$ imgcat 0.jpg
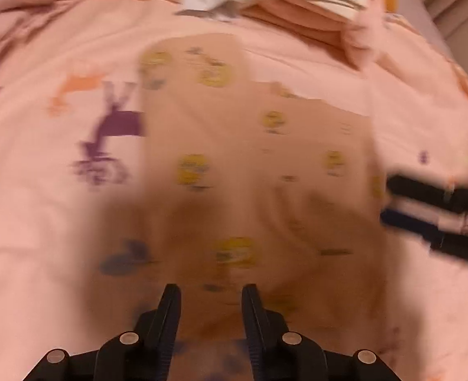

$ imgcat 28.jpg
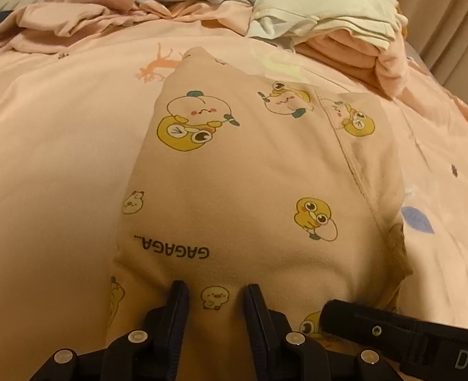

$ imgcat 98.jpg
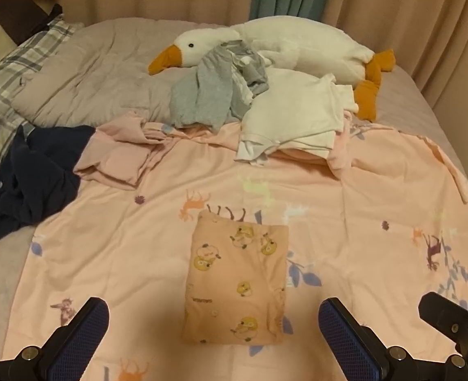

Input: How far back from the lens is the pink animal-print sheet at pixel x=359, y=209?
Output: ~56.0 centimetres
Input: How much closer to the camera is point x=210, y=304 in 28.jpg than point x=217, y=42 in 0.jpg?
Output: 14.3 centimetres
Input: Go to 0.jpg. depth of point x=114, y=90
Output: ~19.5 centimetres
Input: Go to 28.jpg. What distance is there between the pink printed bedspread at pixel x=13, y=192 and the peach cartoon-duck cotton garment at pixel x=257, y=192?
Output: ~14.6 centimetres
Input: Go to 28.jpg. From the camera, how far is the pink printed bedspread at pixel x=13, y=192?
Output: ~10.8 centimetres
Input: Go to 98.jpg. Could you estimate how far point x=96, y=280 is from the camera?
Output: ~40.0 centimetres
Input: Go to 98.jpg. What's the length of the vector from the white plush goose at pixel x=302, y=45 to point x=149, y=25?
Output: ~72.1 centimetres
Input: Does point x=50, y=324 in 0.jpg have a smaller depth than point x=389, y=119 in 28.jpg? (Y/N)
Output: Y
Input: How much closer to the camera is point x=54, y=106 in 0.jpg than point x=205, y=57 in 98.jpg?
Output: 44.7 centimetres
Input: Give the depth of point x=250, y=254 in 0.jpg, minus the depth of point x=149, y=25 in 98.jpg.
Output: -76.8 centimetres
